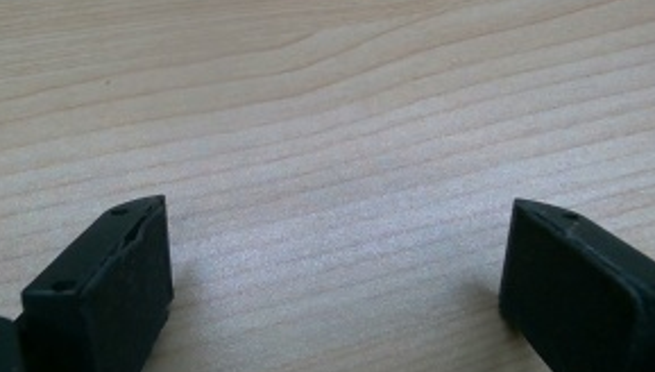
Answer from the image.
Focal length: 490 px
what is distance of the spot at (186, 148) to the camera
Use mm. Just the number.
125

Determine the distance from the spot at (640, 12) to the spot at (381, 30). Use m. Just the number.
0.083

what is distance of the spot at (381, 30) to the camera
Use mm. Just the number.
151

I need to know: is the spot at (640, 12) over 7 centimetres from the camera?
Yes.

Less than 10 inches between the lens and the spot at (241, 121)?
Yes.

